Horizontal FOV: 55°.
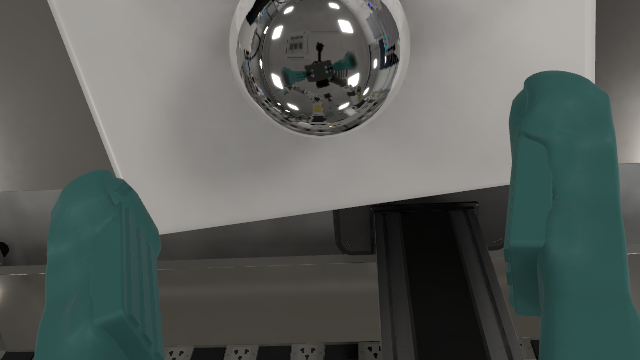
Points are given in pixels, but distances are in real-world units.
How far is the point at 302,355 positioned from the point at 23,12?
1032 mm

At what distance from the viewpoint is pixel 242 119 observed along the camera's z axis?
208mm

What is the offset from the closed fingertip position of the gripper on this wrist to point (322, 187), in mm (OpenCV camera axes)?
(1, 6, 96)

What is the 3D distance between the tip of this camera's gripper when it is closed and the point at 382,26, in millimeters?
47

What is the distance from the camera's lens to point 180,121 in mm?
210

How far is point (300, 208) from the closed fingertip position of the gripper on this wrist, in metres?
0.102

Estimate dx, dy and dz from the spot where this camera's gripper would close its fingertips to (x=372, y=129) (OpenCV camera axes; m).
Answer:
(0.018, -0.014, 0.085)

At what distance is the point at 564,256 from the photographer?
0.080 metres

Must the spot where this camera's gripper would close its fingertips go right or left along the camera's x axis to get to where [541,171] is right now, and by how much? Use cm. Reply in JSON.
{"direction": "right", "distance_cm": 3.3}

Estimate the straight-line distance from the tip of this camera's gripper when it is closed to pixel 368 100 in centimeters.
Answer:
3.9

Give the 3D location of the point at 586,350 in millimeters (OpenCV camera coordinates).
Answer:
(30, 19, 69)

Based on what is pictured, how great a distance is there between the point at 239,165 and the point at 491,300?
3.079 feet

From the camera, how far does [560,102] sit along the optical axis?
0.099 meters

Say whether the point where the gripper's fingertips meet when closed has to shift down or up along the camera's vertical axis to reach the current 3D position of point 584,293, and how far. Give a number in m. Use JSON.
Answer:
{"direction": "down", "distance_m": 0.017}

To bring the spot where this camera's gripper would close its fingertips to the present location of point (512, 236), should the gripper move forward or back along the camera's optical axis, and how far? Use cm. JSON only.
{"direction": "back", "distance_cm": 3.9}

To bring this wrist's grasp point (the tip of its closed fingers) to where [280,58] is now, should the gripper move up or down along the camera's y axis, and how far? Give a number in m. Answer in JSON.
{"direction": "up", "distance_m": 0.027}

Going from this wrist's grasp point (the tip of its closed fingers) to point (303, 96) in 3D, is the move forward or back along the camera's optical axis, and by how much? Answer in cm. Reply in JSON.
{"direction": "forward", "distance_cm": 2.8}

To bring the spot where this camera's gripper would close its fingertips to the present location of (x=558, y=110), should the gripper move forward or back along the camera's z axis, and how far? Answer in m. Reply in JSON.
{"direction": "back", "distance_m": 0.024}

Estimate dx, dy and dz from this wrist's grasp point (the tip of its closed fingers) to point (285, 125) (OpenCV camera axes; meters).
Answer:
(-0.009, -0.012, 0.040)
